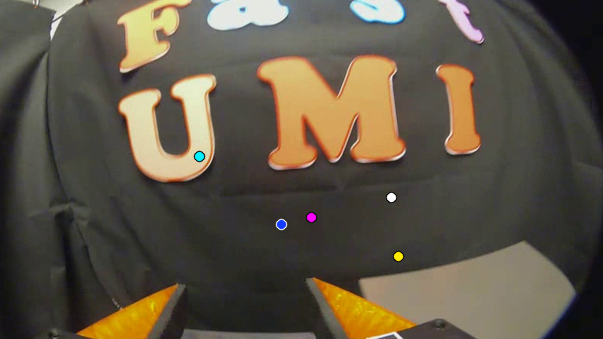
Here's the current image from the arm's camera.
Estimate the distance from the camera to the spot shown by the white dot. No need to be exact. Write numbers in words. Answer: sixty-four centimetres
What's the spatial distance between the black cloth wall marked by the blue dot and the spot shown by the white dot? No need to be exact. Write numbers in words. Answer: thirty-one centimetres
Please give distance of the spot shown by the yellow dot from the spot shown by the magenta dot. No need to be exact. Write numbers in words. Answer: thirty-two centimetres
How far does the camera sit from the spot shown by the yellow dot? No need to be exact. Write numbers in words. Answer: sixty-six centimetres
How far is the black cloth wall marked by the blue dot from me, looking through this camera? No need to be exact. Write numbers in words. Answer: sixty-three centimetres
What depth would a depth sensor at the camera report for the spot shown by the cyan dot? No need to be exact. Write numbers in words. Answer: fifty-nine centimetres
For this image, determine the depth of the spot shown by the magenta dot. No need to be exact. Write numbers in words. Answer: sixty-three centimetres
